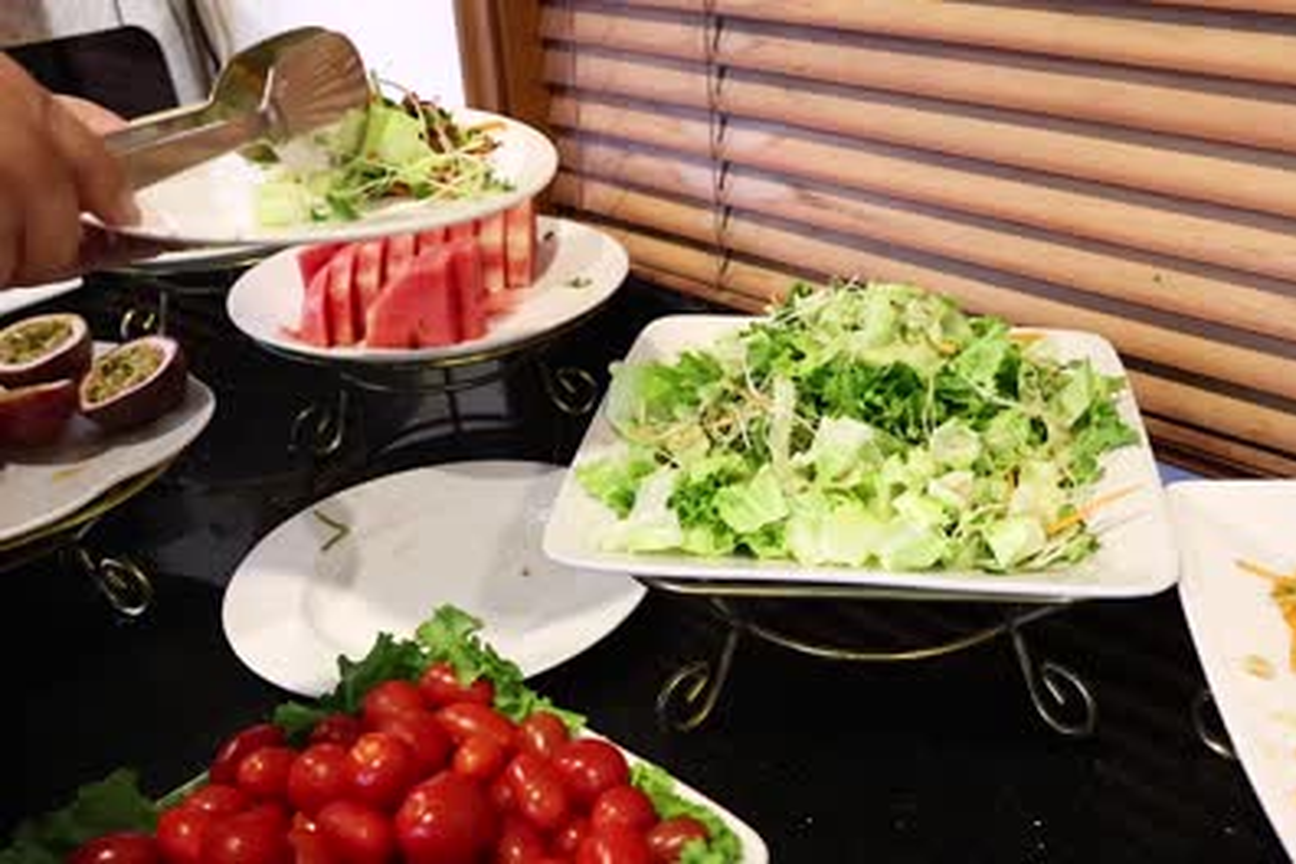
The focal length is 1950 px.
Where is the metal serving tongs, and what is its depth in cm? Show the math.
Location: (250, 106)
Edges: (122, 162), (358, 57)
Size in the image = √((358 - 122)² + (162 - 57)²) = 258 px
Real size ≈ 11.8 cm
Depth = focal length × real size / size in the image = 1950 × 11.8 / 258 = 89.2 cm
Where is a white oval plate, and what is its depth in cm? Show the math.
Location: (237, 181)
Edges: (112, 227), (558, 165)
Size in the image = √((558 - 112)² + (227 - 165)²) = 450 px
Real size ≈ 23.4 cm
Depth = focal length × real size / size in the image = 1950 × 23.4 / 450 = 101.4 cm
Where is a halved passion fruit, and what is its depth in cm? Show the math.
Location: (135, 384)
Edges: (80, 410), (184, 358)
Size in the image = √((184 - 80)² + (410 - 358)²) = 116 px
Real size ≈ 6.1 cm
Depth = focal length × real size / size in the image = 1950 × 6.1 / 116 = 102.5 cm
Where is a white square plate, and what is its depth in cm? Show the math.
Location: (1094, 577)
Edges: (564, 486), (1166, 525)
Size in the image = √((1166 - 564)² + (525 - 486)²) = 603 px
Real size ≈ 26.6 cm
Depth = focal length × real size / size in the image = 1950 × 26.6 / 603 = 86.0 cm
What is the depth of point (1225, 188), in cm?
94.1
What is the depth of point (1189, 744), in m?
0.88
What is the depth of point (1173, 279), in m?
0.98
